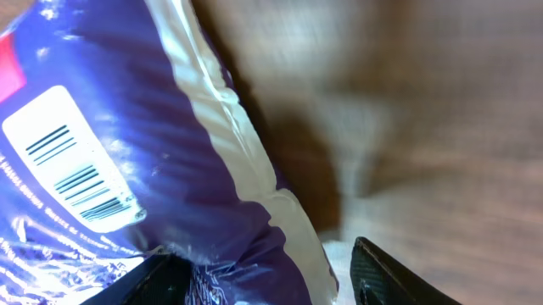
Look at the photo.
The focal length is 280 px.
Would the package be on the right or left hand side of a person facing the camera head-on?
Right.

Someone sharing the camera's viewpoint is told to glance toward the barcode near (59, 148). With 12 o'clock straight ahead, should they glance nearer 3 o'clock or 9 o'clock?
9 o'clock.

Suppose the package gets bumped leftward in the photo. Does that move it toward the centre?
No.

